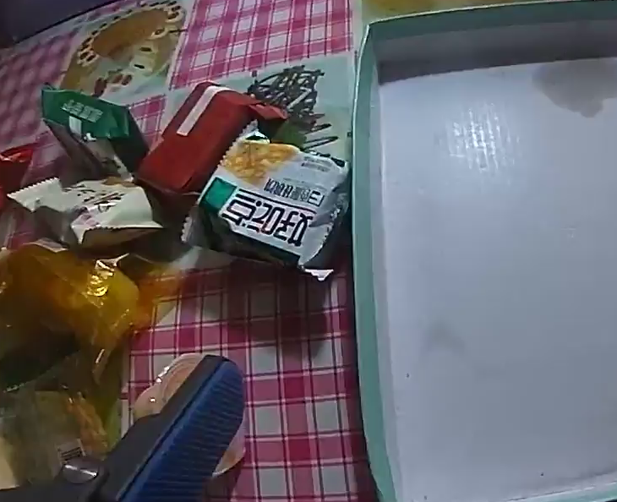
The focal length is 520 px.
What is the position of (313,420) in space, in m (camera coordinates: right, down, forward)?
(-0.001, 0.069, 0.207)

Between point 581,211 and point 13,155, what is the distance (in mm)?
356

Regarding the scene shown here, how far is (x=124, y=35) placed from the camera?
1.232ft

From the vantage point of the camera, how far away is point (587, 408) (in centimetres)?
17.1

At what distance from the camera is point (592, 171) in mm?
209

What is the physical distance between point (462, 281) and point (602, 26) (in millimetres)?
164

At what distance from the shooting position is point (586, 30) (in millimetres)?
232

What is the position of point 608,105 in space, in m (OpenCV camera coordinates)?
(0.148, -0.073, 0.221)

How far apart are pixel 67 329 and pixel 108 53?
0.24 metres

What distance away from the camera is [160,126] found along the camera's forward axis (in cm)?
31.0

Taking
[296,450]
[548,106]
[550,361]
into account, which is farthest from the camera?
[548,106]

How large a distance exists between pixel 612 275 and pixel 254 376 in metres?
0.16

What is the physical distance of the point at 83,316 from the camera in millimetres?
220

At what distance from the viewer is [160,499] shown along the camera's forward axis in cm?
7.9

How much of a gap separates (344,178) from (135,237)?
0.11 m

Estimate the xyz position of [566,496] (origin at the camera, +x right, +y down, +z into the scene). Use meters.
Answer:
(0.087, 0.093, 0.158)

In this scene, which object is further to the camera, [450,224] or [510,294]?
[450,224]

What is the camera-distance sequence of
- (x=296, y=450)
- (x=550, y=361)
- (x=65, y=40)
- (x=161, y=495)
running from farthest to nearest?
(x=65, y=40) > (x=296, y=450) > (x=550, y=361) > (x=161, y=495)

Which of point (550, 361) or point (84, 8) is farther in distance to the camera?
point (84, 8)

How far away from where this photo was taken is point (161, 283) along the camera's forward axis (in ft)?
0.85

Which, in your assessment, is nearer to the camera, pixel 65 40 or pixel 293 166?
pixel 293 166

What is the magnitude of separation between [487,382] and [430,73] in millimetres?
165

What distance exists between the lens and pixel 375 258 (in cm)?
22.1
